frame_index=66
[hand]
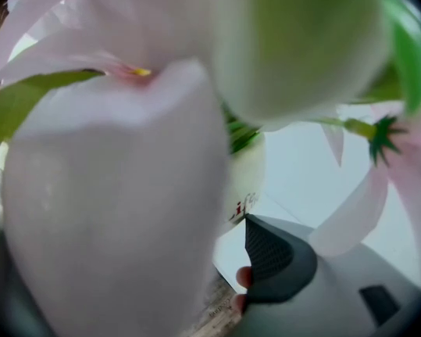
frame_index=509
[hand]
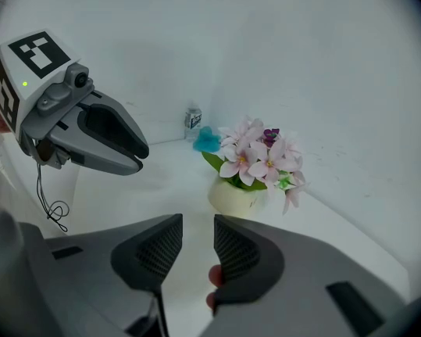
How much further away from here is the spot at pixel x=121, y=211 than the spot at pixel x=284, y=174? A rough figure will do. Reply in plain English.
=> Something like 4cm.
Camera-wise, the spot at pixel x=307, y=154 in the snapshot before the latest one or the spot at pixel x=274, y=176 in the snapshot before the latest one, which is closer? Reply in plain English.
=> The spot at pixel x=307, y=154 in the snapshot before the latest one is closer.
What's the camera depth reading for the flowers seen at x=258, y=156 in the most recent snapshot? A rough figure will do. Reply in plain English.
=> About 15cm from the camera.
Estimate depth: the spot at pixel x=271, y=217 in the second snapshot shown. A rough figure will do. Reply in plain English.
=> About 27cm from the camera.
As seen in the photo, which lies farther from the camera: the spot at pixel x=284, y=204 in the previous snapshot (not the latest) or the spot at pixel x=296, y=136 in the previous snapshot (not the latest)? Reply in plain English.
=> Looks like the spot at pixel x=284, y=204 in the previous snapshot (not the latest).
